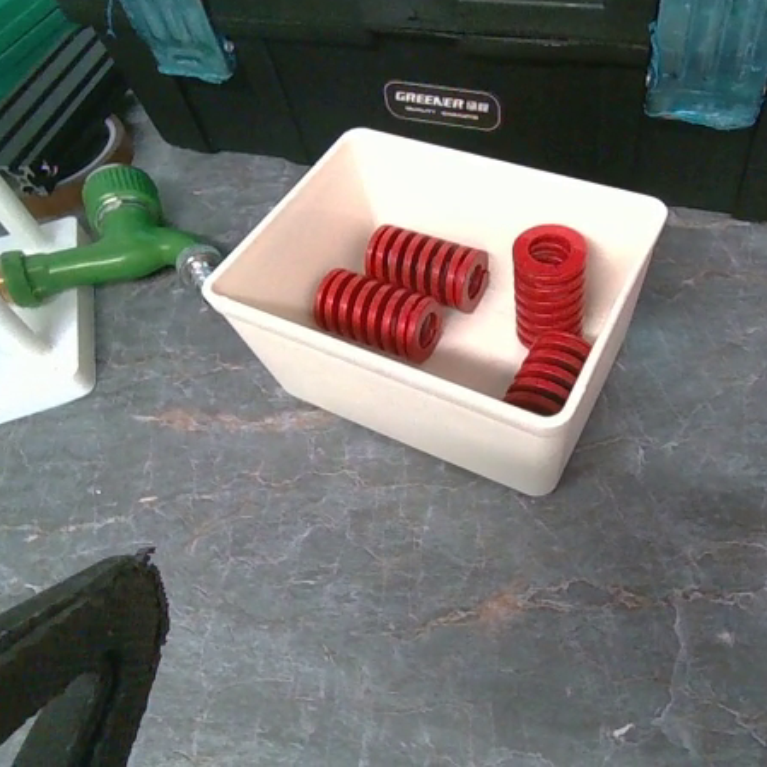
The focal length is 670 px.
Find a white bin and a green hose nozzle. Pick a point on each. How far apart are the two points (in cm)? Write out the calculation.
White bin: at (443, 407), depth ≈ 21.9 cm
Green hose nozzle: at (135, 245), depth ≈ 33.3 cm
Difference across the image ≈ 17.3 cm
Depth difference = 33.3 - 21.9 = 11.4 cm
Distance = √(difference across the image² + depth difference²) = √(17.3² + 11.4²) = 20.7 cm
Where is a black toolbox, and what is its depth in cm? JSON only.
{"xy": [344, 36], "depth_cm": 30.3}
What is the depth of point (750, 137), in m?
0.291
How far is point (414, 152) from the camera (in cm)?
28.4
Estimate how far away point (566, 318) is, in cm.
27.4
